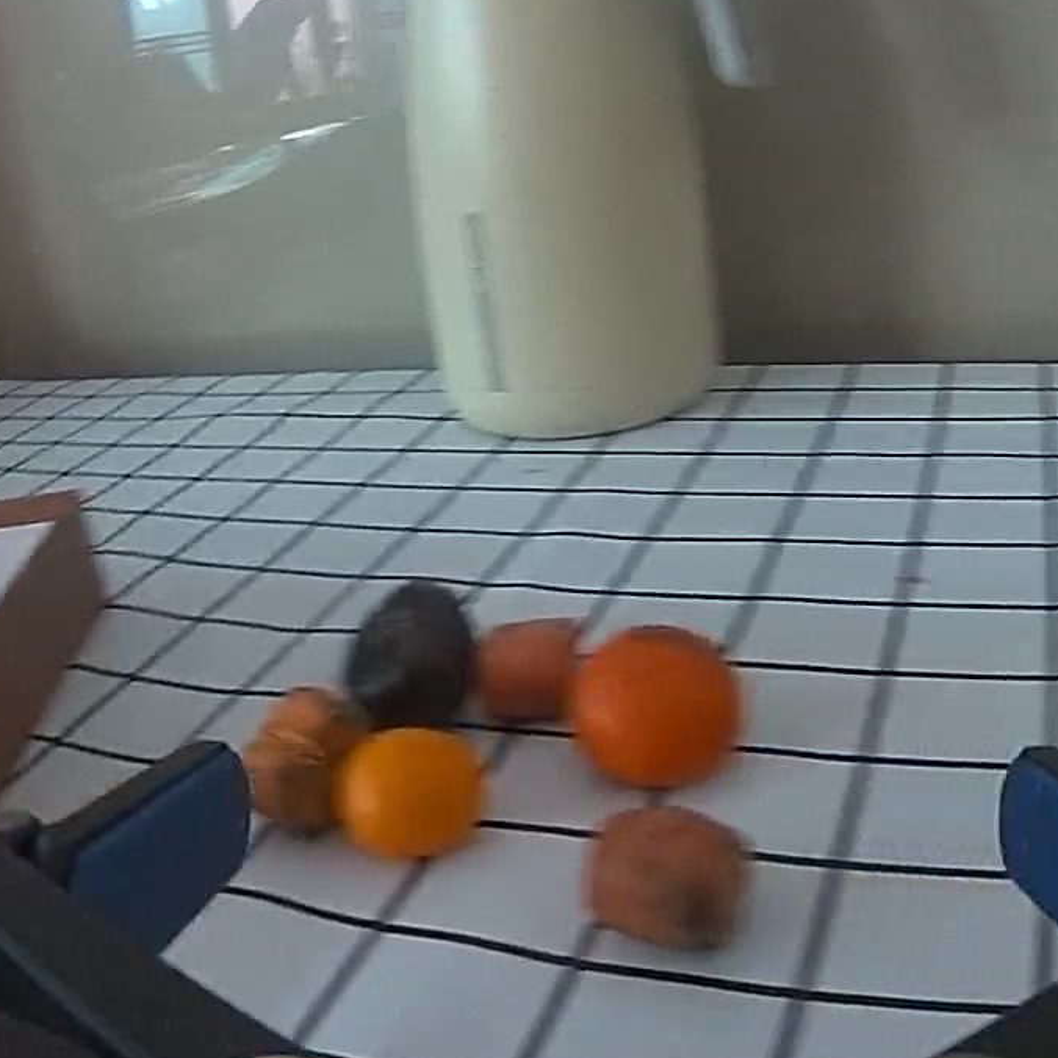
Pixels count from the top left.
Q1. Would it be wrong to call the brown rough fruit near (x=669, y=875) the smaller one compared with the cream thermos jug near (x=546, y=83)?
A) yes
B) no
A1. B

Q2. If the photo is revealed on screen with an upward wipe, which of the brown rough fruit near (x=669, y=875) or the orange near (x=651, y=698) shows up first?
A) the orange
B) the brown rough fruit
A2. B

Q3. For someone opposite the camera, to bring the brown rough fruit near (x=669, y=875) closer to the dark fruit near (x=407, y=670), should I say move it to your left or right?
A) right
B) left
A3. A

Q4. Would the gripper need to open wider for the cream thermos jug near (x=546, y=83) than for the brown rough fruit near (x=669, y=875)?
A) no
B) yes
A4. B

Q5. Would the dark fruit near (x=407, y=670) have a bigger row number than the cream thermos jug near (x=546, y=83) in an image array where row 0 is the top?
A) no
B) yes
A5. B

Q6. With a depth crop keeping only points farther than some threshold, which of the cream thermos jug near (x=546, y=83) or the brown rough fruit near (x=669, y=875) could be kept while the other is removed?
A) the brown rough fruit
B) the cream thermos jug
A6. B

